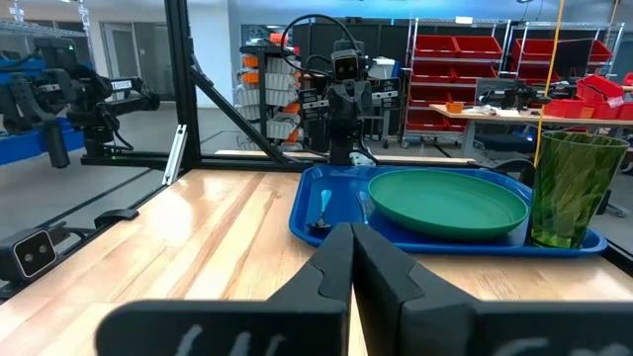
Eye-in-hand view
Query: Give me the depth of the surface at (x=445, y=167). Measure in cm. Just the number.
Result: 76.8
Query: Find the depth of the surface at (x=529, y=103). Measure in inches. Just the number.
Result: 96.0
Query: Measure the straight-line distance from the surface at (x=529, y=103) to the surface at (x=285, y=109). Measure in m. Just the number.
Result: 1.952
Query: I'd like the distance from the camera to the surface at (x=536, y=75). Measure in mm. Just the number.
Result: 3682
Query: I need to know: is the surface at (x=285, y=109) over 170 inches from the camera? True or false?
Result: False
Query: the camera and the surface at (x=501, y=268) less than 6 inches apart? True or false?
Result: False
